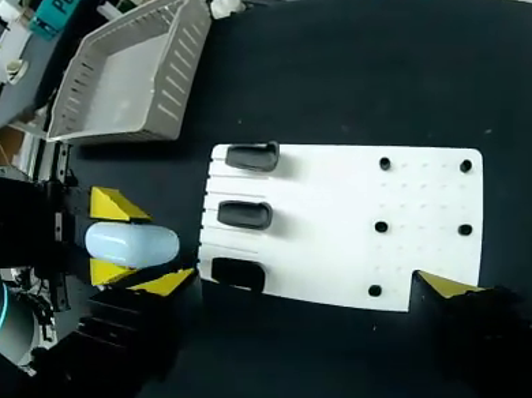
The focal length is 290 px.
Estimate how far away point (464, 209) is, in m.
0.241
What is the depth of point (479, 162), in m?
0.246
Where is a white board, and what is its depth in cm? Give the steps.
Position in the image: (322, 252)
Edge pixels: (338, 304), (344, 146)
Span in the image = √((344 − 338)² + (304 − 146)²) = 158 px
Actual span ≈ 15.7 cm
Depth = focal length × actual span / span in the image = 290 × 15.7 / 158 = 28.8 cm
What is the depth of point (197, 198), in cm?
33.7
